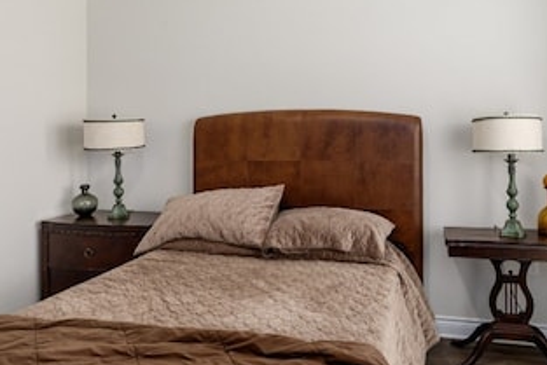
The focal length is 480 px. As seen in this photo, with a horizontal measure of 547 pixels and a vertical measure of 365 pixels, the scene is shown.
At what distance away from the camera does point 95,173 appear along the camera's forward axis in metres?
3.69

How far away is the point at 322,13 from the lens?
2.99 metres

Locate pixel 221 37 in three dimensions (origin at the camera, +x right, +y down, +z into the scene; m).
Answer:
(-0.34, -1.01, 3.25)

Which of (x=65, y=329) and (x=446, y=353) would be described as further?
(x=446, y=353)

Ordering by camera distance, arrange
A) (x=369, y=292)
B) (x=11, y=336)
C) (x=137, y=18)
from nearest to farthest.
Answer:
(x=11, y=336) < (x=369, y=292) < (x=137, y=18)

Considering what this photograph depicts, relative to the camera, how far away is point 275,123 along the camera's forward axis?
3048 mm

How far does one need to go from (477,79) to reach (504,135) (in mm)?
524

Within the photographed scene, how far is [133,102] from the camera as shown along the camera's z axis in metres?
3.54

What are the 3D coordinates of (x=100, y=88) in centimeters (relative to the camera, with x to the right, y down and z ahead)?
(-123, -71, 361)

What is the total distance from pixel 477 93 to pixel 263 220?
58.5 inches

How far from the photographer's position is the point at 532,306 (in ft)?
8.27

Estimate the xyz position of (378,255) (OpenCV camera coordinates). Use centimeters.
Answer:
(54, 36, 242)

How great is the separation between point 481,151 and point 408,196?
20.6 inches

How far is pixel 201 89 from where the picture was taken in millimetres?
3347

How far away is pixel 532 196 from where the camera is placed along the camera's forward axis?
106 inches

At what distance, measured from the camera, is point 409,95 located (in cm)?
286

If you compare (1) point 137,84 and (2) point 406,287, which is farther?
(1) point 137,84

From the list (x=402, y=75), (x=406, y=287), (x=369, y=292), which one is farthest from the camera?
(x=402, y=75)

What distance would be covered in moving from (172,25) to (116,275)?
1.81 metres

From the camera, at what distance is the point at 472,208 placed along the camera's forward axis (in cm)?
281

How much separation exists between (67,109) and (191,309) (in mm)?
2171

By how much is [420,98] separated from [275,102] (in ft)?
3.11
